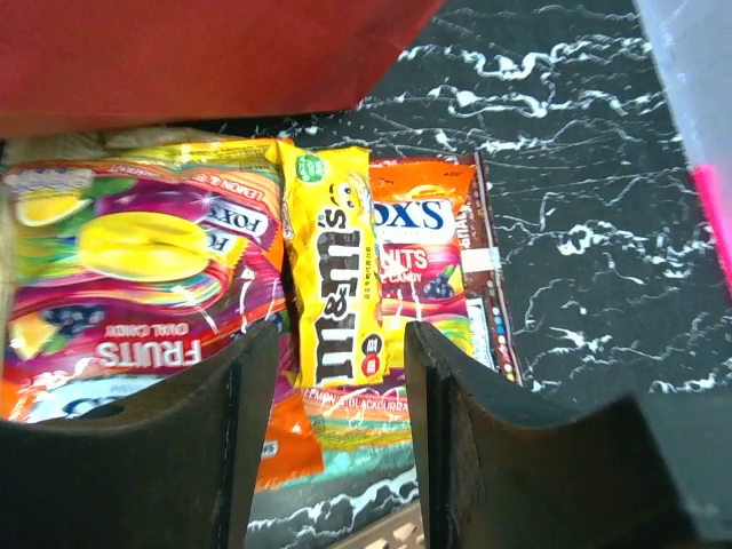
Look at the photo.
> Coming at the yellow packet at column 334, row 287 from the side opposite the purple-yellow packet at column 132, row 287: is that the right or left in the camera image?
Right
> To crop the yellow packet at column 334, row 287 out of this picture while leaving the purple-yellow packet at column 132, row 287 in, which edge, left or right, should the crop come from?
Right
